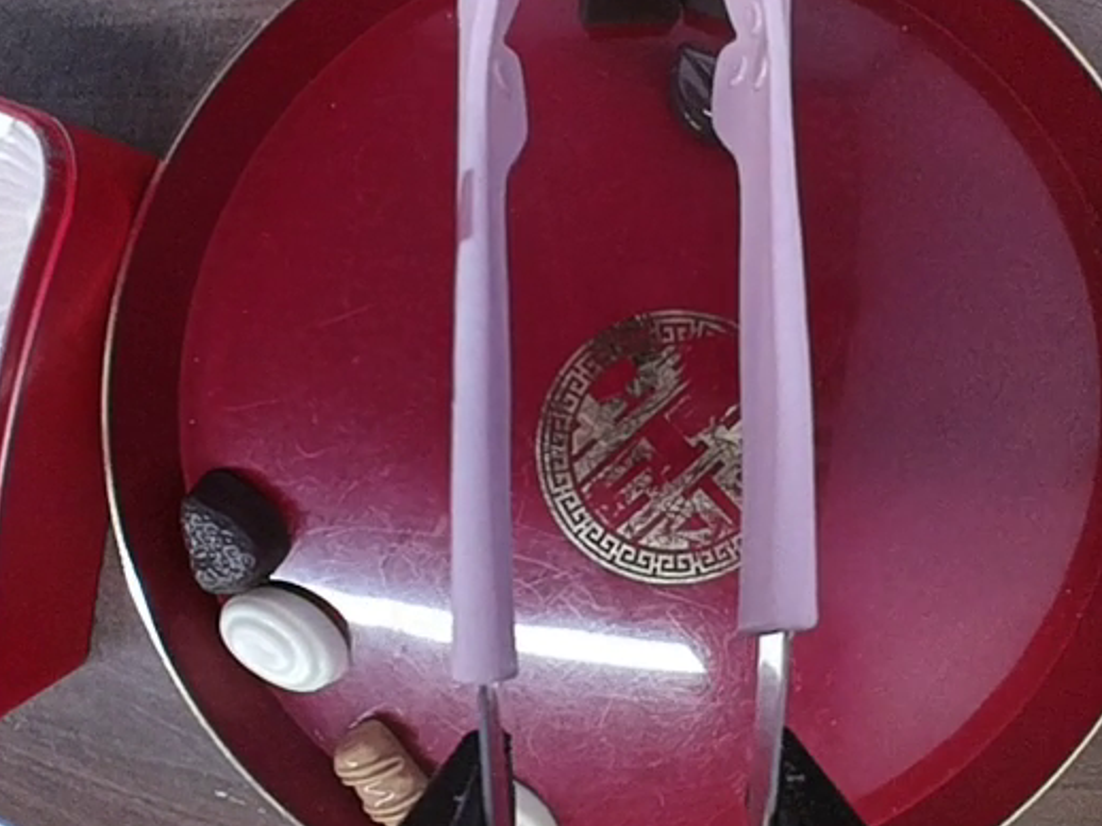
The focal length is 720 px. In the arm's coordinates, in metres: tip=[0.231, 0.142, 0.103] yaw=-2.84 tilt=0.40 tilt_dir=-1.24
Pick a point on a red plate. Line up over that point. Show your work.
Red plate: pixel (1005, 322)
Spot straight below the gripper: (631, 581)
Offset right in the image ≈ 0.105 m
Offset up in the image ≈ 0.067 m
Image right, in the arm's axes = (cos(yaw), sin(yaw)) = (cos(-2.84), sin(-2.84)) = (-0.955, -0.297)
Image up, in the arm's axes = (-sin(yaw), cos(yaw)) = (0.297, -0.955)
Move = offset right × image right + offset up × image up = 0.105 × (-0.955, -0.297) + 0.067 × (0.297, -0.955) = (-0.080, -0.095) m
New position = tip + move = (0.231, 0.142) + (-0.080, -0.095) = (0.151, 0.047) m
Length of the move = √((-0.080)² + (-0.095)²) = 0.124 m
Lined up before the move (within 0.02 m)? 0.124 ≥ 0.02, so no
